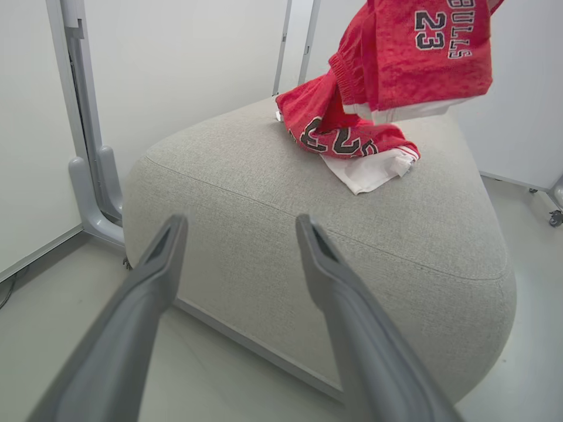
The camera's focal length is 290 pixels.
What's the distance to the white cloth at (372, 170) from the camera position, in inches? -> Approximately 15.5in.
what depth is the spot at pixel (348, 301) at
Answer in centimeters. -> Looks like 6.6cm.
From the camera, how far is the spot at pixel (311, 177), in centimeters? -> Depth: 38.4cm.
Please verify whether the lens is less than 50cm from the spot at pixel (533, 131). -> No
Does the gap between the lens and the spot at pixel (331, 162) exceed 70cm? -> No
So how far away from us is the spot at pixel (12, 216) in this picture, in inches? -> 18.3in, roughly.
